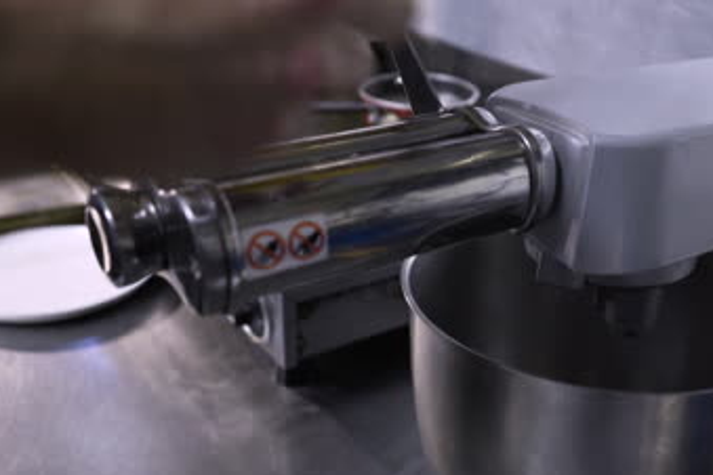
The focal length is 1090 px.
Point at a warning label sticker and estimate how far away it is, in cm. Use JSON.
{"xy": [284, 246], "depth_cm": 50.5}
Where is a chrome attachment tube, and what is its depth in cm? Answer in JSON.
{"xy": [322, 213], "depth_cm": 51.4}
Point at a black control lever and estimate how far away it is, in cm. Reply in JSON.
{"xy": [411, 74], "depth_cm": 64.4}
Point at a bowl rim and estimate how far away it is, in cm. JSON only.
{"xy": [610, 389], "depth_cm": 64.8}
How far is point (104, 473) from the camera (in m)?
0.88
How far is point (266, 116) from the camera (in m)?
0.33
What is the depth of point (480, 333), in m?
0.87
